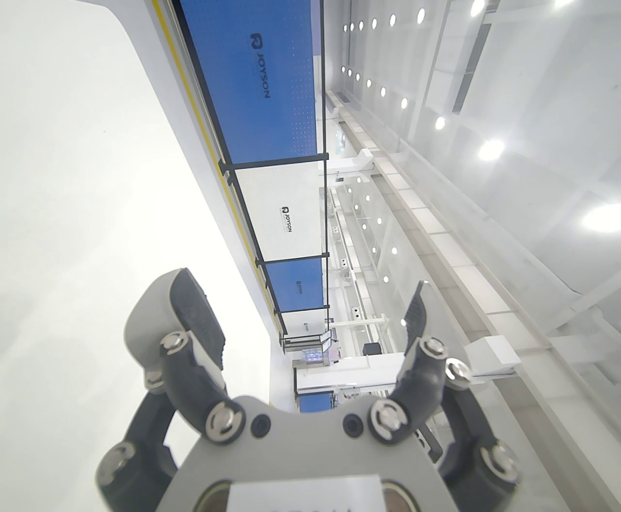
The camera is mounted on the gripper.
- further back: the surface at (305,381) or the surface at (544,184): The surface at (305,381).
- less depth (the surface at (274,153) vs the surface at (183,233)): The surface at (183,233).
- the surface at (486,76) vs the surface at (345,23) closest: The surface at (486,76).
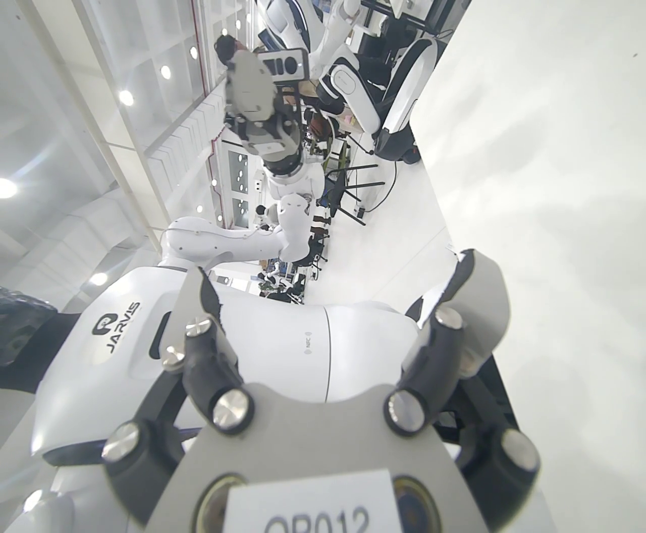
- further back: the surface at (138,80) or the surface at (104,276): The surface at (104,276).
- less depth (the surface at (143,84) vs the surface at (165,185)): The surface at (143,84).
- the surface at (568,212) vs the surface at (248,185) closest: The surface at (568,212).
